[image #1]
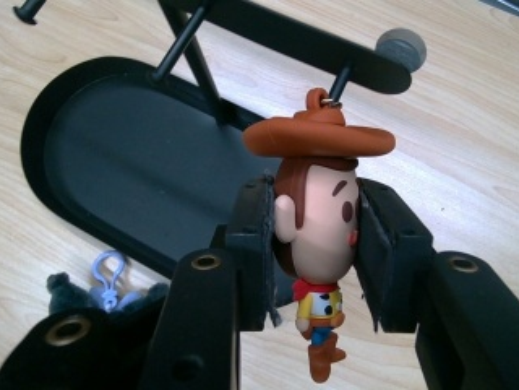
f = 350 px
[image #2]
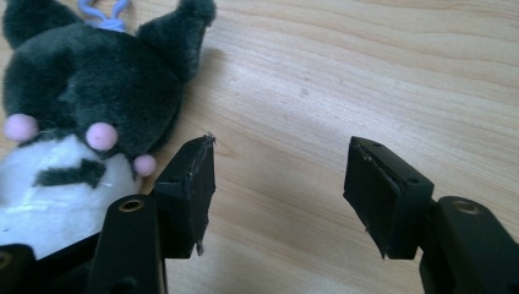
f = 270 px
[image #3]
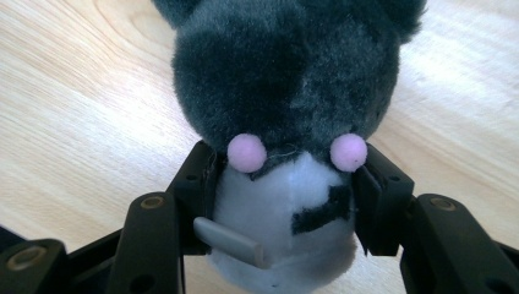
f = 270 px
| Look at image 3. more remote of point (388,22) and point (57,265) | Point (388,22) |
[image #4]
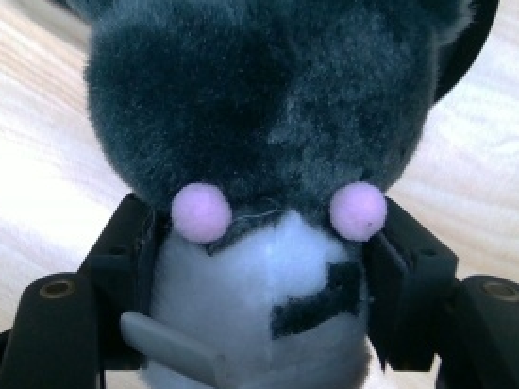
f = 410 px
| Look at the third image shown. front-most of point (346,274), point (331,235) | Point (331,235) |
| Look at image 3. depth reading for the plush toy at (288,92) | 69 mm |
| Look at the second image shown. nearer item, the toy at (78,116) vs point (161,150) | The toy at (78,116) |
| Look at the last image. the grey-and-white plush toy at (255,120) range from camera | 69 mm |
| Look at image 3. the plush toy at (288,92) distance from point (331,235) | 43 mm |
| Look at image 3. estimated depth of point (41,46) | 137 mm |
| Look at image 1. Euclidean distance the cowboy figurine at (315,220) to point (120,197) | 280 mm |
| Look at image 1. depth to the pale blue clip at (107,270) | 325 mm |
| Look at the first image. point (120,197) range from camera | 333 mm |
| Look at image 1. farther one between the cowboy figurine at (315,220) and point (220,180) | Point (220,180) |
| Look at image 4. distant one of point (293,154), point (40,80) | Point (40,80) |
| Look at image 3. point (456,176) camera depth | 125 mm |
